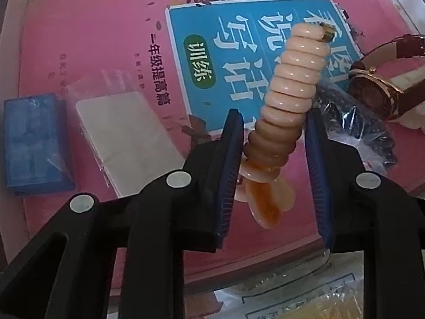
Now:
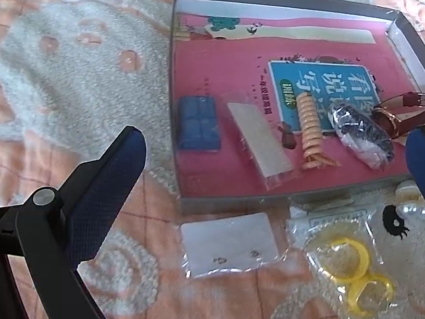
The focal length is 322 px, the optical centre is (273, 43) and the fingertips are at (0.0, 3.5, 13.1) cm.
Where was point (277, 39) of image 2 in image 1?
out of view
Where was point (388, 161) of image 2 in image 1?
[387, 173]
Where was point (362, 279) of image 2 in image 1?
out of view
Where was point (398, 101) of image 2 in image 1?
[389, 50]
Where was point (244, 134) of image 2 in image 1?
[103, 160]
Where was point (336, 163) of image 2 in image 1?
[291, 187]
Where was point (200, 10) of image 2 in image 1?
out of view
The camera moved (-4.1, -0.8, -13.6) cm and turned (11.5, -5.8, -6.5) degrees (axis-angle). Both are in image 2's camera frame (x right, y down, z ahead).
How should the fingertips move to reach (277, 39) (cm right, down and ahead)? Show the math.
Same point in image 1: out of view, so can't triangulate
Estimated depth ≈ 36.4 cm
Right of the camera = (x - centre x) × depth / focal length = (277 - 273) × 36.4 / 322 = 0.5 cm
Down from the camera = (y - centre y) × depth / focal length = (39 - 43) × 36.4 / 322 = -0.5 cm
Offset = (right, down, depth) - fingertips = (0.5, -0.5, 36.4) - (0.0, 3.5, 13.1) = (0.5, -4.0, 23.3) cm
Between the fingers? no
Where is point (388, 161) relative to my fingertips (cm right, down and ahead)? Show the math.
Same point in image 1: (387, 173)
Lens distortion: large, but it mostly cancels out here
With the camera's turn undone = (387, 173) rotated by (-11.5, 5.8, 6.5) degrees = (419, 281)
Parallax in y = 281 - 161 = 120 px
Pixels from centre = 281 - 43 = 238 px
Depth = (focal length × move down - pixels from centre × move ahead) / parallax = (322 × (-0.8) - 238 × (-13.6)) / 120 = (-257.6 - (-3236.8)) / 120 = 2979.2 / 120 = 24.8 cm
Right of the camera ≈ 9.8 cm
Down from the camera ≈ 10.1 cm
Offset = (right, down, depth) - fingertips = (9.8, 10.1, 24.8) - (0.0, 3.5, 13.1) = (9.8, 6.6, 11.7) cm
Between the fingers? no
